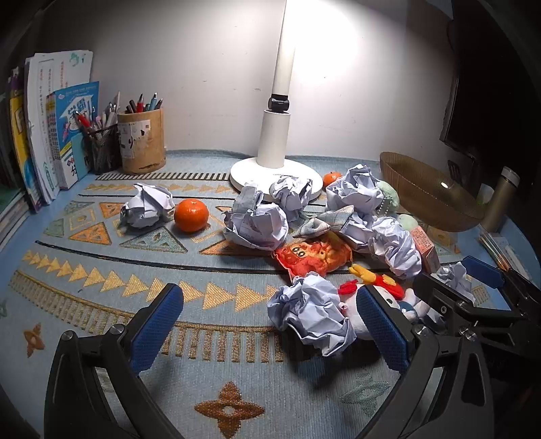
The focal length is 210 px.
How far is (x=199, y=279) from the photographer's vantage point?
178 mm

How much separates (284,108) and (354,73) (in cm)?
19.1

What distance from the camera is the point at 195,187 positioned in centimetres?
31.1

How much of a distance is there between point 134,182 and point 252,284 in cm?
28.6

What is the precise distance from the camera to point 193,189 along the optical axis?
30.4 cm

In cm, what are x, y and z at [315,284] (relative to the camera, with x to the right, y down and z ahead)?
(3.1, 3.8, 12.7)

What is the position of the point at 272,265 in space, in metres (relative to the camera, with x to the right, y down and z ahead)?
(0.004, 0.040, 0.203)

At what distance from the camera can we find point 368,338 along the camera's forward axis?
12.1 centimetres

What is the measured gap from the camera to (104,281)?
0.152m

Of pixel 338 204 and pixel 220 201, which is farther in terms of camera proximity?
pixel 220 201

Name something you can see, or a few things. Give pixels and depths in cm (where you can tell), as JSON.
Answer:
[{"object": "crumpled paper ball", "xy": [311, 314], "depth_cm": 11.8}, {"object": "metal flask", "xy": [500, 199]}, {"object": "orange", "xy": [191, 214], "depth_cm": 21.1}, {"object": "patterned mat", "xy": [101, 270], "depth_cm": 16.1}, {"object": "white lamp", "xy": [274, 169], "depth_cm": 35.4}]

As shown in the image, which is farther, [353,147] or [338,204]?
[353,147]

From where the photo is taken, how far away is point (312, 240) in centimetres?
20.4

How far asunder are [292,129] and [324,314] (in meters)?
0.374

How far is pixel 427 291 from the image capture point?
109 mm

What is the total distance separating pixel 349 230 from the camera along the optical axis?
21.6 centimetres

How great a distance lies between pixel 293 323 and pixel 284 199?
0.500ft

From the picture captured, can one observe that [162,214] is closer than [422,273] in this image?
No
